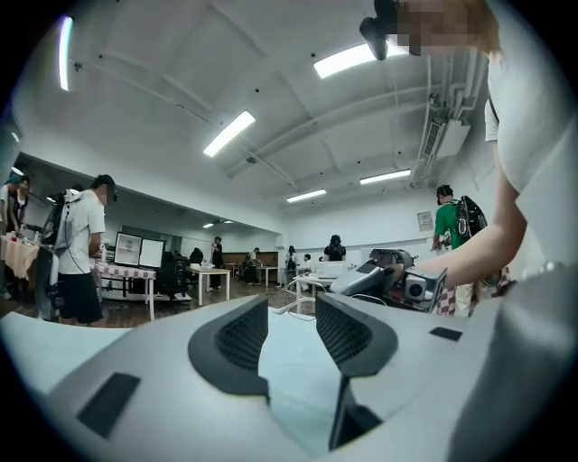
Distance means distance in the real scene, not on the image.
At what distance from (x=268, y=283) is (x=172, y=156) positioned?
500.7 cm

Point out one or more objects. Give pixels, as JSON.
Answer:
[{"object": "glasses", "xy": [302, 291]}]

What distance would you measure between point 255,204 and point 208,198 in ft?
5.404

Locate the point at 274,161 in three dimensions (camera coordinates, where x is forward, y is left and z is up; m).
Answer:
(3.367, 0.456, 1.758)

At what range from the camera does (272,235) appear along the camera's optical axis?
18.412ft

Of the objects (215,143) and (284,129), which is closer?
(215,143)

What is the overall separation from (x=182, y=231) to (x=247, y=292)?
4034mm

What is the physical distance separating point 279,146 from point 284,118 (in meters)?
0.652

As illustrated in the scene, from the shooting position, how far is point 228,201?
12.141ft

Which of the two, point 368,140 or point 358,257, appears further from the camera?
point 358,257

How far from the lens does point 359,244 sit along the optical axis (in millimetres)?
4235

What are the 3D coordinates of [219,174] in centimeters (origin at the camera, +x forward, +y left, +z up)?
(343.2, 200.6, 151.9)

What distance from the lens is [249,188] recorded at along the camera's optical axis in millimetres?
4354

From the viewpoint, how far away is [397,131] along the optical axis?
79.74 inches

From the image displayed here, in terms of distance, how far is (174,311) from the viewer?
1576 mm

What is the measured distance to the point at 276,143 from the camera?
9.200 ft

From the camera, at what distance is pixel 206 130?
2290 millimetres

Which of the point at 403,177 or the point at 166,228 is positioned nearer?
the point at 403,177
